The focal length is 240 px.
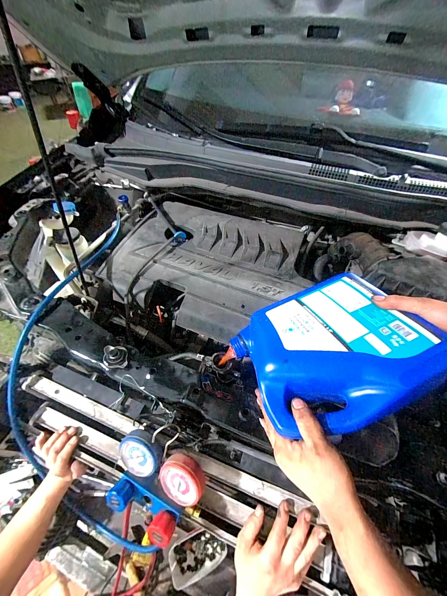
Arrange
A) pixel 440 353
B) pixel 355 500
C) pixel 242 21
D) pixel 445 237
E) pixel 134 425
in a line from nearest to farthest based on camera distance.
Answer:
1. pixel 355 500
2. pixel 440 353
3. pixel 134 425
4. pixel 242 21
5. pixel 445 237

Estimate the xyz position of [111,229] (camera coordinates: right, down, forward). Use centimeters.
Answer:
(-35.7, -21.7, 75.7)

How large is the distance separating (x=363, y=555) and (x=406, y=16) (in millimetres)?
806

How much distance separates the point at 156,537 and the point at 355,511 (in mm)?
296

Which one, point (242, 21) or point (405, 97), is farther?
point (405, 97)

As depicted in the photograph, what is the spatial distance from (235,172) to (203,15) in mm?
311

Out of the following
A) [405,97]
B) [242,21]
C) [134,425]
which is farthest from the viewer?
[405,97]

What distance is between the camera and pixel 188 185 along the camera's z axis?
0.76 meters

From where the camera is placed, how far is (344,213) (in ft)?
2.18

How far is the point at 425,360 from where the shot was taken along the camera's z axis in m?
0.31

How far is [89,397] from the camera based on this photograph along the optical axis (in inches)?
19.20

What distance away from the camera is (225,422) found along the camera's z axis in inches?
15.59

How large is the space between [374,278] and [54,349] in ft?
2.47

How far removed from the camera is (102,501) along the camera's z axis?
3.205 ft

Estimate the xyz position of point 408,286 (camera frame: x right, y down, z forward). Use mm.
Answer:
(404, -25, 519)

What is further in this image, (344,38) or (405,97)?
(405,97)

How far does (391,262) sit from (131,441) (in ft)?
2.09

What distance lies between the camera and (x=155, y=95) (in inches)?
33.96

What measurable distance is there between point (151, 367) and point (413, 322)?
17.07 inches

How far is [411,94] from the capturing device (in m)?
0.69

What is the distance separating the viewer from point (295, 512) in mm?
381

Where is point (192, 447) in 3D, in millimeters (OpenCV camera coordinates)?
(-57, 271, 432)

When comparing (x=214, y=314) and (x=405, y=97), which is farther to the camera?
(x=405, y=97)
